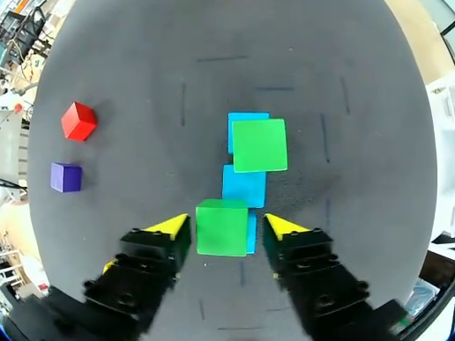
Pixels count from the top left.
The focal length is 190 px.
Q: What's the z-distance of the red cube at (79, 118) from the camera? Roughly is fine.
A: Maybe 14 centimetres.
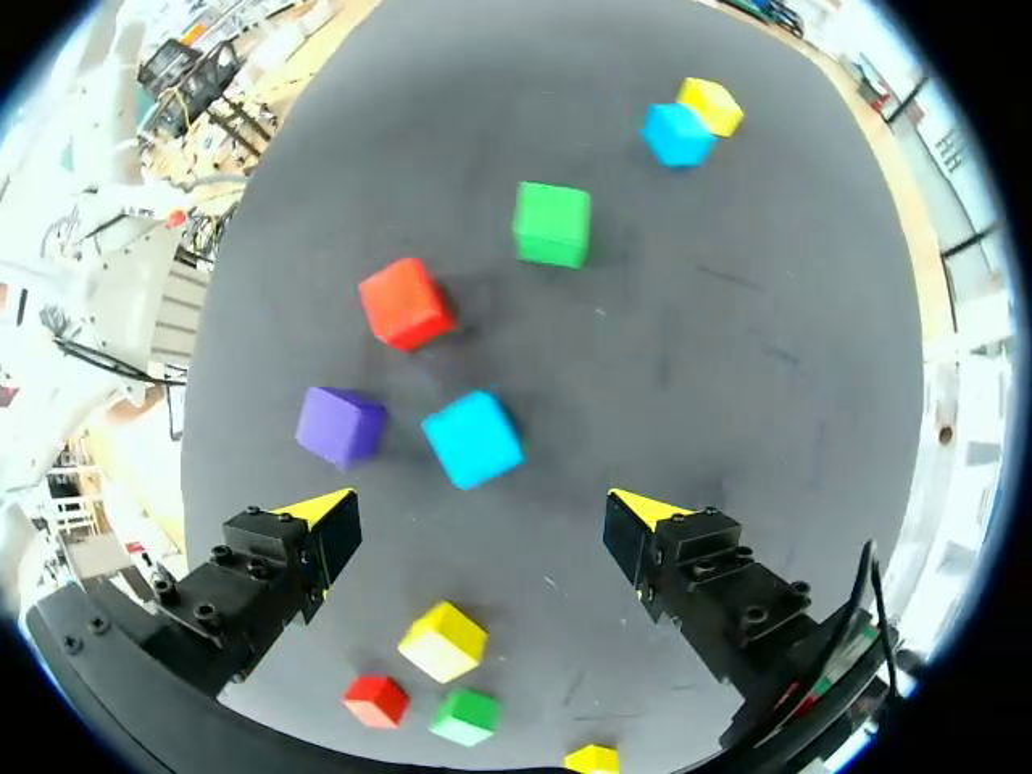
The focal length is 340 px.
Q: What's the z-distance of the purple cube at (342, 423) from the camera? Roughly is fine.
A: Maybe 14 centimetres.
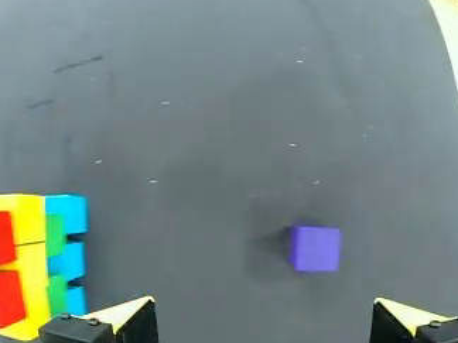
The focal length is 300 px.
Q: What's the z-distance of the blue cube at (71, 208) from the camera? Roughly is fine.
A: Maybe 20 centimetres.
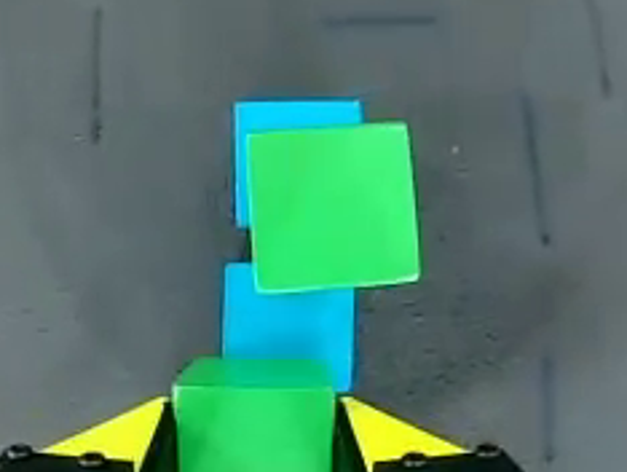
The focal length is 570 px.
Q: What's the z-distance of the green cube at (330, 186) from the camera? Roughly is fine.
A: Maybe 10 centimetres.
